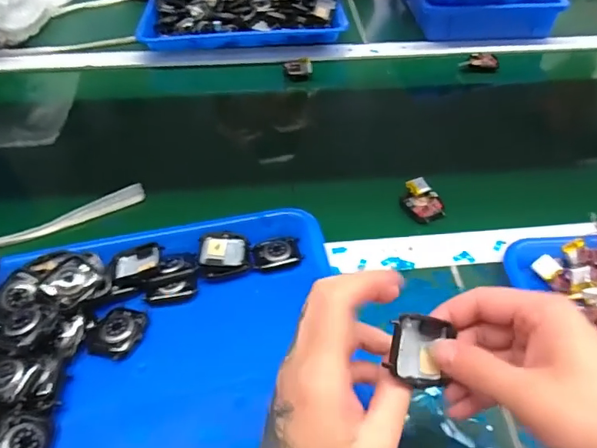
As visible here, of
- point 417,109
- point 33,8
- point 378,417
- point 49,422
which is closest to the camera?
point 378,417

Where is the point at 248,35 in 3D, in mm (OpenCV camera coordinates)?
(-76, -293, 735)

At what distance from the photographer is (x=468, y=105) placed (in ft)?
4.390

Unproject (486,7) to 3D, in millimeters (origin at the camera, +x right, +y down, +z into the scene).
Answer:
(305, -351, 727)

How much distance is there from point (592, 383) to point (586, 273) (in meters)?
0.219

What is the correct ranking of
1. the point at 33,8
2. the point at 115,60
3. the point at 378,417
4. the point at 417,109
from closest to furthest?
the point at 378,417
the point at 115,60
the point at 33,8
the point at 417,109

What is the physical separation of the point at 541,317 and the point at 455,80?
59.5cm

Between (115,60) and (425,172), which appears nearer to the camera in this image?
(115,60)

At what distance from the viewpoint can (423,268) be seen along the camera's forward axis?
1.467ft

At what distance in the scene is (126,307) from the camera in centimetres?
42.1

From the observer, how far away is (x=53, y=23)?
0.839 meters

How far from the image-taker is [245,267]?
1.461 ft

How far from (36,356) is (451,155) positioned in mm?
1272

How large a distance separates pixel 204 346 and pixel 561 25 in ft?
3.141

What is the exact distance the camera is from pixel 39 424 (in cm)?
35.3

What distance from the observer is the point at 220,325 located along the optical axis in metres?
0.426

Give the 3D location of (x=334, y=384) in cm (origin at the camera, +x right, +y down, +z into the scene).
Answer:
(1.8, 7.8, 23.0)

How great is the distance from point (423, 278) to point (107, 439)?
288mm

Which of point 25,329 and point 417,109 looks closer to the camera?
point 25,329

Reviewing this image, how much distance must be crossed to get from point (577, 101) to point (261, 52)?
895 millimetres

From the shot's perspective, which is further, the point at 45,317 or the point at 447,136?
the point at 447,136

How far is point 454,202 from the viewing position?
1.445m

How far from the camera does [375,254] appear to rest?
18.11 inches
